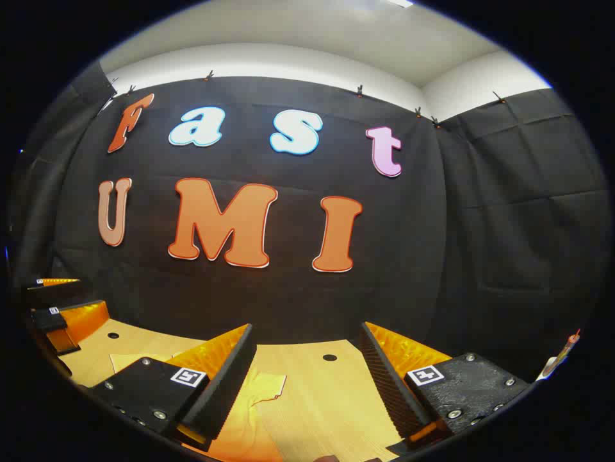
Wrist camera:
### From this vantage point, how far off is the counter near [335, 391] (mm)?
roughly 368 mm

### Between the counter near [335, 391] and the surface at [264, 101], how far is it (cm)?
roughly 113.0 cm

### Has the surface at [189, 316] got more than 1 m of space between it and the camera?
no

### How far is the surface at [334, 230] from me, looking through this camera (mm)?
roughly 718 mm

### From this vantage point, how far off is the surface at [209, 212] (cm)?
roughly 61.1 cm

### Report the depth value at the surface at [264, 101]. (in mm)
roughly 673 mm

